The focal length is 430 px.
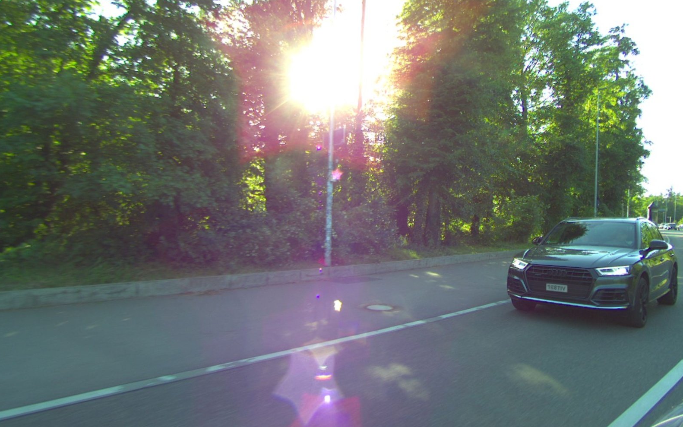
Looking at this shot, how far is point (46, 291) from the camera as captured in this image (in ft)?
23.7

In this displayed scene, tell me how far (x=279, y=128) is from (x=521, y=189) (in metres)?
19.3

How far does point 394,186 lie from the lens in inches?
710

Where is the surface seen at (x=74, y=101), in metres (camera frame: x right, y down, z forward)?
(-4.50, -1.82, 7.01)

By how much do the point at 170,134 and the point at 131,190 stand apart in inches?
76.4

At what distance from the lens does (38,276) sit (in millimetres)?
7876

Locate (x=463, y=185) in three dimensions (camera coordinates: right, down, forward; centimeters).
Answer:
(568, -126, 2035)

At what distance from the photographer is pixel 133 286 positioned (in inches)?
321

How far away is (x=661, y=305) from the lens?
836 centimetres

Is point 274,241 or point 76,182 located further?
point 274,241

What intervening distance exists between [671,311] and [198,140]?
10.2 meters

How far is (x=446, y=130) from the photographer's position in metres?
16.6

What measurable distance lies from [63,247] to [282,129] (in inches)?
317

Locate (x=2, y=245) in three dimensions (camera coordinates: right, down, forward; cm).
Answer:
(-834, 76, 1009)

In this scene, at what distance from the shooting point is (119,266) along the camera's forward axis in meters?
9.03

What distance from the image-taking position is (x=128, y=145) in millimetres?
8091

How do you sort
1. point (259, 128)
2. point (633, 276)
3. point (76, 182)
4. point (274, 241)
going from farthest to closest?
point (259, 128)
point (274, 241)
point (76, 182)
point (633, 276)

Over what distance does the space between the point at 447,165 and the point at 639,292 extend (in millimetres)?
11377

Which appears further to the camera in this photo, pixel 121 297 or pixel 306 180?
pixel 306 180

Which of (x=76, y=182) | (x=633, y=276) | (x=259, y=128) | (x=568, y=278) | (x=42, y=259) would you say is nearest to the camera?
(x=633, y=276)

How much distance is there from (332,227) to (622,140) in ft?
152

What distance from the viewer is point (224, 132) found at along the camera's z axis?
11.5 metres

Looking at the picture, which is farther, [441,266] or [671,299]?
[441,266]
